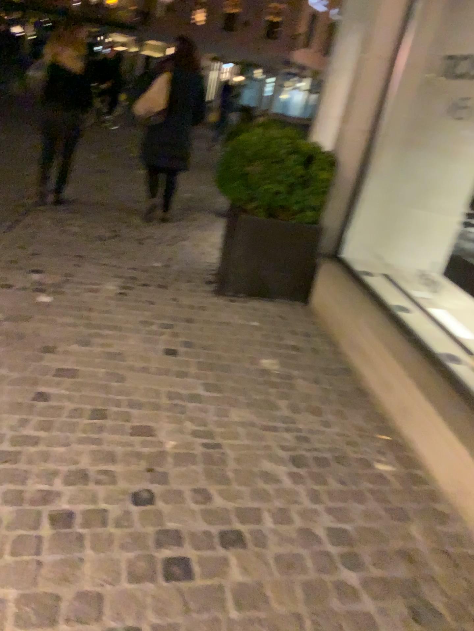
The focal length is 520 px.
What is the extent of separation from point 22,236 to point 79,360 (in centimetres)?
204

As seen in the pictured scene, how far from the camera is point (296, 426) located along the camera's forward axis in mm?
2277

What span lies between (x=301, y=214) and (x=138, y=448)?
2.08 m

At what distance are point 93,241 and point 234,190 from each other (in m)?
1.38

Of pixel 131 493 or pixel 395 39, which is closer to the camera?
pixel 131 493

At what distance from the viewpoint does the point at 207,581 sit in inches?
57.2

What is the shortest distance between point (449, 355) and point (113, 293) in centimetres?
200

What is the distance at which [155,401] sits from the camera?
2.25 m

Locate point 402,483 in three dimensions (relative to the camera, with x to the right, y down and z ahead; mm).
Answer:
(652, 685, 2037)

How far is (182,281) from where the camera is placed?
376cm

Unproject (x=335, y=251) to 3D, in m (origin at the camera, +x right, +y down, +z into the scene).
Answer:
(0.76, -0.43, 3.94)

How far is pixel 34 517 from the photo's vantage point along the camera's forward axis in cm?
156

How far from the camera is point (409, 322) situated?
2979mm

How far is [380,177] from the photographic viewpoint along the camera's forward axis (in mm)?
3770

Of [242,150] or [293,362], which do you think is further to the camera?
[242,150]

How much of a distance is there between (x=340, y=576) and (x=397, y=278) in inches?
101

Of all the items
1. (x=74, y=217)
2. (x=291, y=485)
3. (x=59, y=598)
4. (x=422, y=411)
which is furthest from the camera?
(x=74, y=217)

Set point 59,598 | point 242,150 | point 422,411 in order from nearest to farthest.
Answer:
1. point 59,598
2. point 422,411
3. point 242,150

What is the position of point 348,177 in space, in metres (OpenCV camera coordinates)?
(0.80, -0.94, 3.70)

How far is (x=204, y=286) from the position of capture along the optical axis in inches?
148

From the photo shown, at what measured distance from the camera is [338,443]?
2209mm

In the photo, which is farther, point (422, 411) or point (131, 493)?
point (422, 411)

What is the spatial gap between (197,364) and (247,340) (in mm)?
484
